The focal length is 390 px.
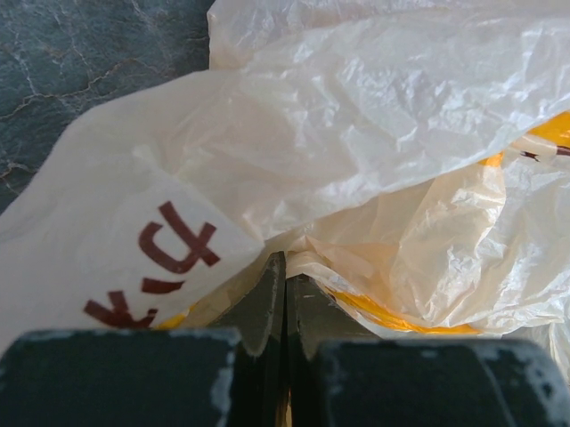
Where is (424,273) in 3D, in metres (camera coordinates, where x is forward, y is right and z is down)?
(0.122, 0.044, 0.019)

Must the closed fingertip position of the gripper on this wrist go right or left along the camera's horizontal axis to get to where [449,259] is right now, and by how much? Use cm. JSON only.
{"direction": "right", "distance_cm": 5.2}

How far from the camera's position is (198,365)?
0.032 meters

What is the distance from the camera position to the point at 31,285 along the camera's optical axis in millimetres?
93

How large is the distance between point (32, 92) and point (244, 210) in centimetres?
7.4

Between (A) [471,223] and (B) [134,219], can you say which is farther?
(A) [471,223]

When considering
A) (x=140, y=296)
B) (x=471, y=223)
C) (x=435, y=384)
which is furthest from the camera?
(x=471, y=223)

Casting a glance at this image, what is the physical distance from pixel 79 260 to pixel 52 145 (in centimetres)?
4.7

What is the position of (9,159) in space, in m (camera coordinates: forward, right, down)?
(0.111, -0.079, -0.015)

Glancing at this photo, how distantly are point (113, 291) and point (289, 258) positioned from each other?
0.194ft

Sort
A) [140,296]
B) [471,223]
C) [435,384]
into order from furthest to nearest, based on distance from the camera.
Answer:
[471,223] > [140,296] > [435,384]

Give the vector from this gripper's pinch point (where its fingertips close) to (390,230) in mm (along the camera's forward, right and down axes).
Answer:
(-23, 34, -13)

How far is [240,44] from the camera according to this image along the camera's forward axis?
0.458ft

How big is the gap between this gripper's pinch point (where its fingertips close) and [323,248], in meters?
0.023

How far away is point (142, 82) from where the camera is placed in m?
0.135

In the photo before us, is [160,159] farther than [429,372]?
Yes

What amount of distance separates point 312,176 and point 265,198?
15mm

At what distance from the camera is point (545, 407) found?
29 mm

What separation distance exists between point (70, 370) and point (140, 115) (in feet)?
0.308

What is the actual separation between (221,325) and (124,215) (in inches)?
1.42

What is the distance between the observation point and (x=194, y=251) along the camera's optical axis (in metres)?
0.096

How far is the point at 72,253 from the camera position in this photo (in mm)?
93

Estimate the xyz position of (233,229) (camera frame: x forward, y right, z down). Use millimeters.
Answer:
(103, -14, 4)

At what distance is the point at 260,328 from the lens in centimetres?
7.9

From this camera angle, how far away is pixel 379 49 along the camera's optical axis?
108mm

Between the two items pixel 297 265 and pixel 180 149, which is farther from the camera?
pixel 297 265
